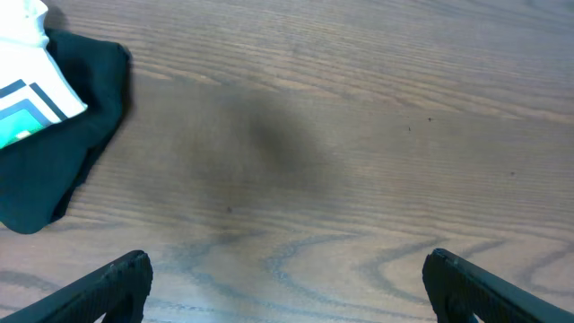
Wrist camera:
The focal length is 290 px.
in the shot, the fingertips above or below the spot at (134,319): above
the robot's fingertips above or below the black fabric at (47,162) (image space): below
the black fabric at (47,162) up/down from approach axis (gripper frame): down 5 centimetres
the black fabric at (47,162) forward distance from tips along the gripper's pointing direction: 17 centimetres
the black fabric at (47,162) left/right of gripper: left
